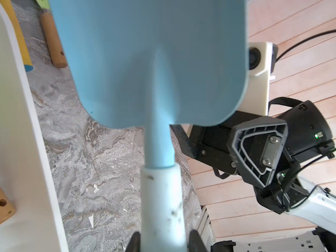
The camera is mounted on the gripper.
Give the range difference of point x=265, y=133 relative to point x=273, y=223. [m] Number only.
-0.530
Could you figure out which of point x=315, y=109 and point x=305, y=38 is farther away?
point x=305, y=38
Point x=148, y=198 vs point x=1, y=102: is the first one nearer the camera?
Yes.
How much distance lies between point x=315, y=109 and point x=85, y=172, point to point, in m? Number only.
0.344
